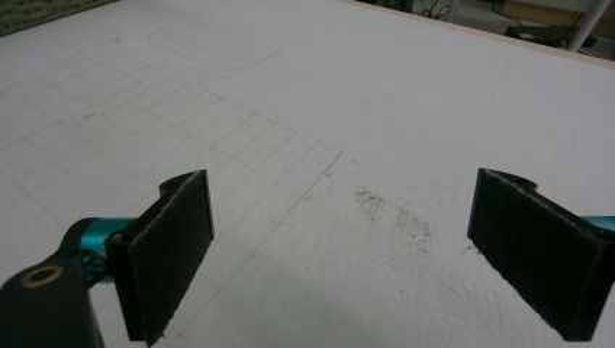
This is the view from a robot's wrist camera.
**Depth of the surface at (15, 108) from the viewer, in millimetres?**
about 252 mm

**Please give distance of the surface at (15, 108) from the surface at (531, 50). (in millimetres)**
about 491 mm

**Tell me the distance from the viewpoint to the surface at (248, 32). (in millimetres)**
about 357 mm

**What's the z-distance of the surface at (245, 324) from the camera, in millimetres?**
about 142 mm

